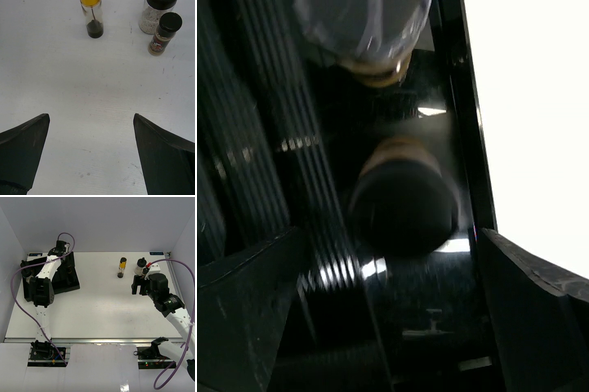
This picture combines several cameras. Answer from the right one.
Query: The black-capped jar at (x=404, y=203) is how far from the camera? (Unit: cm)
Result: 11.0 cm
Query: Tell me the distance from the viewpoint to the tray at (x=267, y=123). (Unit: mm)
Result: 199 mm
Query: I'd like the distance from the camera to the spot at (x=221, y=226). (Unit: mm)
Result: 214 mm
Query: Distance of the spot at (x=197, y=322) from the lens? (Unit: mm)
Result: 75 mm
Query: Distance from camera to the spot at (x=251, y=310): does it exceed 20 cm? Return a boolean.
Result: false
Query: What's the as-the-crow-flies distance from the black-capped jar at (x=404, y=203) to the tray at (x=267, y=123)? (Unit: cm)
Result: 12.9 cm
